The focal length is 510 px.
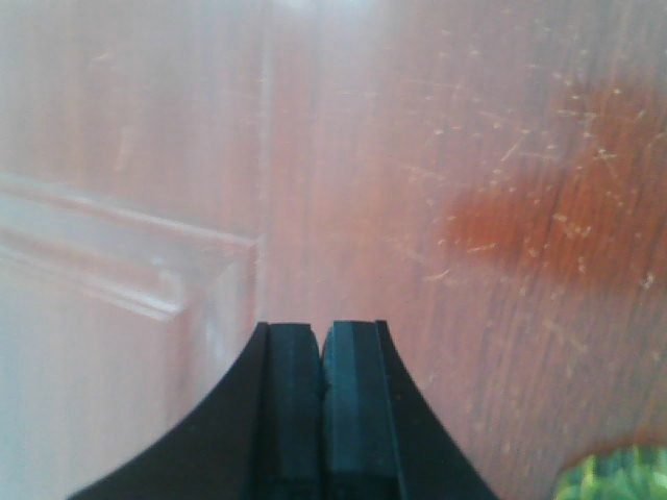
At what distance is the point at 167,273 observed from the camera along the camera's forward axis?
234 millimetres

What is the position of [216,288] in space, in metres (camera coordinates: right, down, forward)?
(-0.046, 0.027, 0.225)

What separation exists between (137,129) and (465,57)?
0.137m

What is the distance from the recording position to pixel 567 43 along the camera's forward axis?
0.493ft

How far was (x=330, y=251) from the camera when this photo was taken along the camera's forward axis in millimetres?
199

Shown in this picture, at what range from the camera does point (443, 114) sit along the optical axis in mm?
168

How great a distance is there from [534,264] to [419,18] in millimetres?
88

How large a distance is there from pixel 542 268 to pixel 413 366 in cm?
5.7

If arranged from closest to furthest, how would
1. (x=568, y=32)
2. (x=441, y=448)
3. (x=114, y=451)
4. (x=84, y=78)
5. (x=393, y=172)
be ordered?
1. (x=441, y=448)
2. (x=568, y=32)
3. (x=393, y=172)
4. (x=84, y=78)
5. (x=114, y=451)

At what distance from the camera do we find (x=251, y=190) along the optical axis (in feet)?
0.674

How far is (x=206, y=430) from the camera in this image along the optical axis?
0.075 m

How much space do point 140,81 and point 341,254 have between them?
0.359 feet

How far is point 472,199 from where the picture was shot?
0.172 metres

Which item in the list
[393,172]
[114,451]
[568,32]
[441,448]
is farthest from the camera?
[114,451]

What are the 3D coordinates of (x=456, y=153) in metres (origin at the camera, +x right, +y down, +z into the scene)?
(0.045, -0.024, 0.170)

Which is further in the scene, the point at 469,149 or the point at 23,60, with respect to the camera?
the point at 23,60

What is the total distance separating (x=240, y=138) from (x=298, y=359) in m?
0.122

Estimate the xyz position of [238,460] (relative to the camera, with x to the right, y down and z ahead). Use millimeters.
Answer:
(-11, 31, 67)

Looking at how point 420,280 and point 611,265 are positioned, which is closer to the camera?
point 611,265

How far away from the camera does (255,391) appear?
0.086 meters

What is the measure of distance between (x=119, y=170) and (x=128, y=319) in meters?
0.075

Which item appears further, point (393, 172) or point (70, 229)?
point (70, 229)

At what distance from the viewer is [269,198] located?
20.3cm
